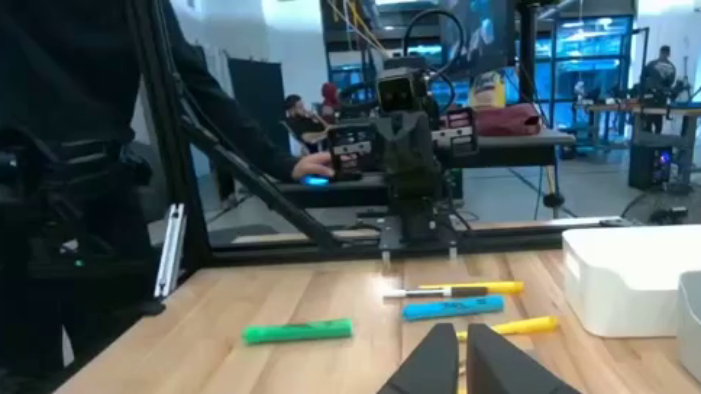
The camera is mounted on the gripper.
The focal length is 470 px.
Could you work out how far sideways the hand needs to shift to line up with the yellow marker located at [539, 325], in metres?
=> For the fingers to line up with the yellow marker located at [539, 325], the hand should shift 0.120 metres to the right.
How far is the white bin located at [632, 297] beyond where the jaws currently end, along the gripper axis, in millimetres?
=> For the fingertips to be even with the white bin located at [632, 297], the arm must advance 326 millimetres.
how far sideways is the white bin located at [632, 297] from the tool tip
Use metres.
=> Lining my fingers up with the white bin located at [632, 297] takes a sideways move of 0.201 metres to the right.
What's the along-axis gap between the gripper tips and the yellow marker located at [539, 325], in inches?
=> Looking down the gripper's axis, the fingertips are behind the yellow marker located at [539, 325] by 14.0 inches.
